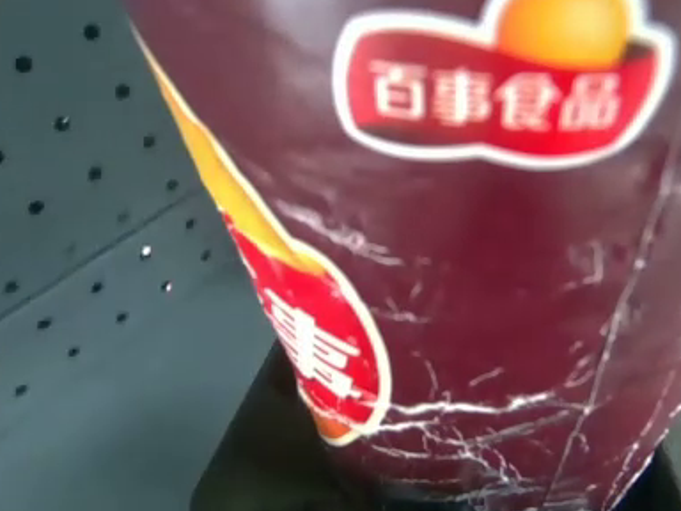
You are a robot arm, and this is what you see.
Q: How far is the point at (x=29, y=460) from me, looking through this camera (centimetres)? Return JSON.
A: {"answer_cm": 26}
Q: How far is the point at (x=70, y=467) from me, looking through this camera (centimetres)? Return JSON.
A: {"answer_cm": 26}
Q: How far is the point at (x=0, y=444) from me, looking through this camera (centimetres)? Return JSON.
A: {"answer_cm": 26}
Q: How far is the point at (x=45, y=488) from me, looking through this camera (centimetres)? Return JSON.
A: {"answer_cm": 25}
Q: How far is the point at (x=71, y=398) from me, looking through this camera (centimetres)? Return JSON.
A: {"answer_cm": 27}
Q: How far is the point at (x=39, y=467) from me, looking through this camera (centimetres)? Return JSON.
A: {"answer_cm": 26}
